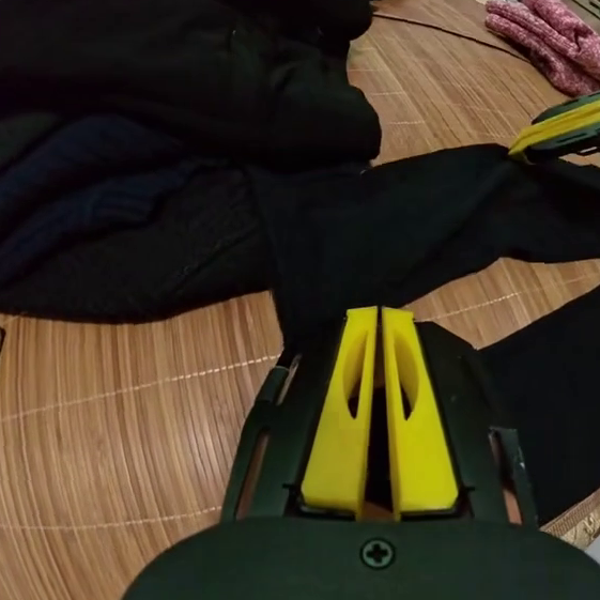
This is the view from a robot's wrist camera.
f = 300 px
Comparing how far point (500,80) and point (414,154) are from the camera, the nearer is point (414,154).
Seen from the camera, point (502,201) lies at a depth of 0.222 m.
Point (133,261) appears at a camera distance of 0.163 m.
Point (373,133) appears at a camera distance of 0.211 m.
